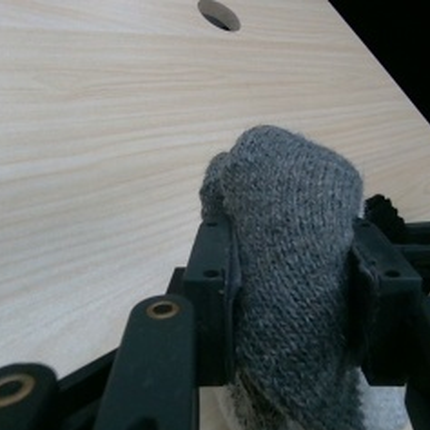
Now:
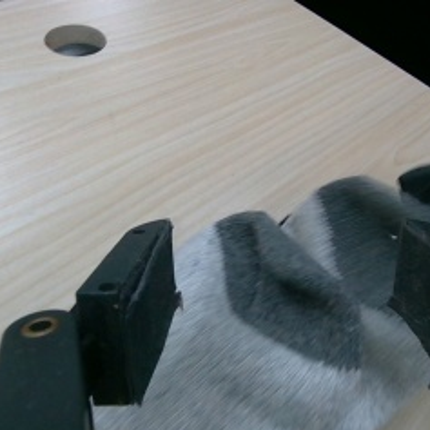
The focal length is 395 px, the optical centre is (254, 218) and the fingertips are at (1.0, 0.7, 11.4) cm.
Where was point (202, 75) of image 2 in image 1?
[306, 79]
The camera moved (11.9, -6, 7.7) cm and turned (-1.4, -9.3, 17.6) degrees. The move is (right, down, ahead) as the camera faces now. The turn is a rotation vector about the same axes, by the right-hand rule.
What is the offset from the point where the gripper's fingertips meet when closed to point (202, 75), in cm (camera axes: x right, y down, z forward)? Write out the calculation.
Same point in image 1: (306, 79)
Lens distortion: small
Corrected for the turn = (306, 79) rotated by (1.4, 9.3, -17.6) degrees = (325, 45)
Disparity in x = 325 - 202 = 123 px
Pixels from centre = 325 - 254 = 71 px
Depth = (focal length · move right - pixels from centre · move ahead) / disparity = (395 · 11.9 - 71 · 7.7) / 123 = (4700.5 - 546.7) / 123 = 4153.8 / 123 = 33.8 cm
Right of the camera = (x - centre x) · depth / focal length = (202 - 254) · 33.8 / 395 = -4.4 cm
Down from the camera = (y - centre y) · depth / focal length = (75 - 218) · 33.8 / 395 = -12.2 cm
From the fingertips = (right, down, depth) - fingertips = (-4.4, -12.2, 33.8) - (1.0, 0.7, 11.4) = (-5.4, -12.9, 22.4) cm
Between the fingers? no
